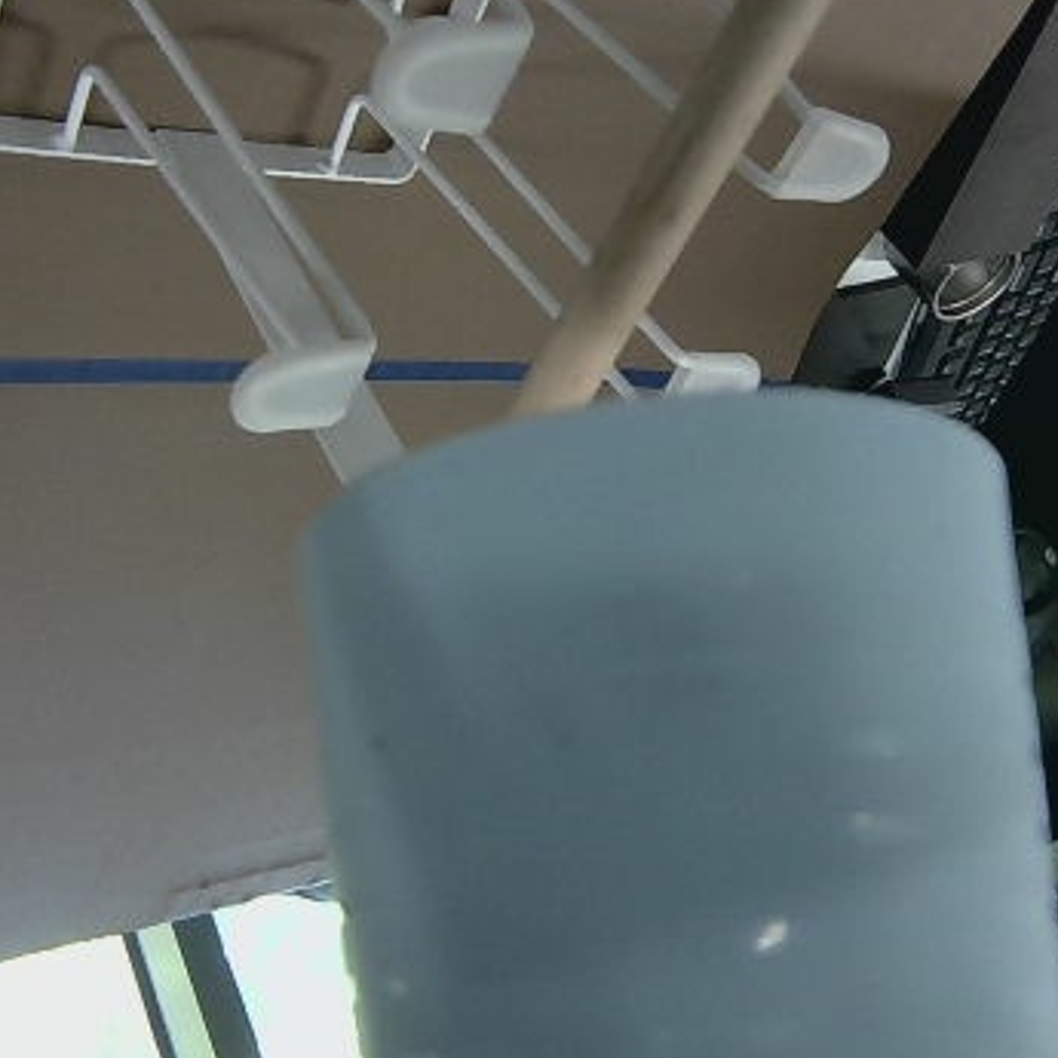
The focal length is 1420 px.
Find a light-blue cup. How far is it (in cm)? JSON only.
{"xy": [679, 771], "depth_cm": 10.7}
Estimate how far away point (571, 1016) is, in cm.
10.6
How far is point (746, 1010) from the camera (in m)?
0.104
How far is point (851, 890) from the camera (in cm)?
10.8
